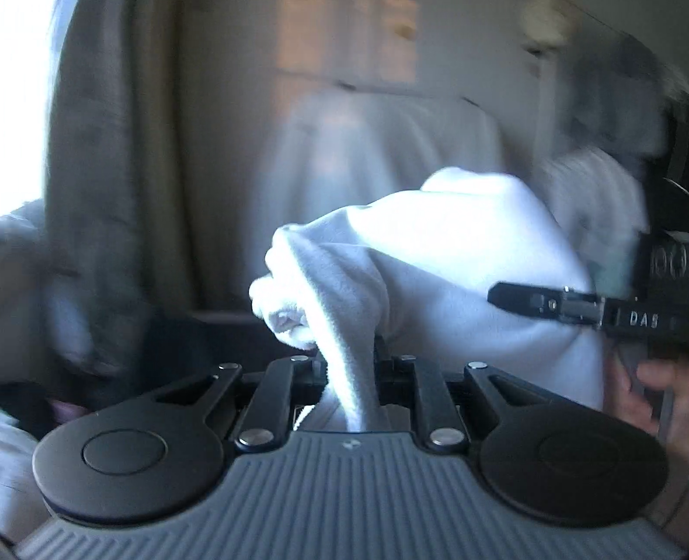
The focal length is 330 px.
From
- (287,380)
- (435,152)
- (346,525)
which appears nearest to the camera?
(346,525)

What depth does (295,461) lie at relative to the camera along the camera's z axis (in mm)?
57

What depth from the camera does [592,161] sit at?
0.980m

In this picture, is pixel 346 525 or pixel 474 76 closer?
pixel 346 525

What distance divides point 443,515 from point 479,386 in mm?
46

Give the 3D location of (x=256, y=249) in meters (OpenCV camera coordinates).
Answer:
(-0.297, -0.103, 1.070)

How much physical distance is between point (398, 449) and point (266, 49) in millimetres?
1352

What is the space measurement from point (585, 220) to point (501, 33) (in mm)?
874

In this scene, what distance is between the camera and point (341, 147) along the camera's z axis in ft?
3.024

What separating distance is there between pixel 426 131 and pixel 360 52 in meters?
0.469

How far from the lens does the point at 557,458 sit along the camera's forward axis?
4.8 cm

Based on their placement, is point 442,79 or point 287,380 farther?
point 442,79

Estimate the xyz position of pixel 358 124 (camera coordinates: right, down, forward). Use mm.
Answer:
(39, -467, 904)

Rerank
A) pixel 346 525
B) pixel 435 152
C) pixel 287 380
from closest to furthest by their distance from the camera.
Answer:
1. pixel 346 525
2. pixel 287 380
3. pixel 435 152

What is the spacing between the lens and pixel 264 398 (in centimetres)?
8.0

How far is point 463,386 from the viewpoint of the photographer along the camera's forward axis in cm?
9.1

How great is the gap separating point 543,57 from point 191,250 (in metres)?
1.691

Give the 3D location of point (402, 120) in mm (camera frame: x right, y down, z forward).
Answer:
(177, -496, 920)

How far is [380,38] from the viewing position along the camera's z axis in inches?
40.01

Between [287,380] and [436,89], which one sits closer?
[287,380]

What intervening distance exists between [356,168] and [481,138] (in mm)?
446

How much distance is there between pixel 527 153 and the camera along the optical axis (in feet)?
3.566

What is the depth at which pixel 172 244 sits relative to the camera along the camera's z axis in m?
1.028
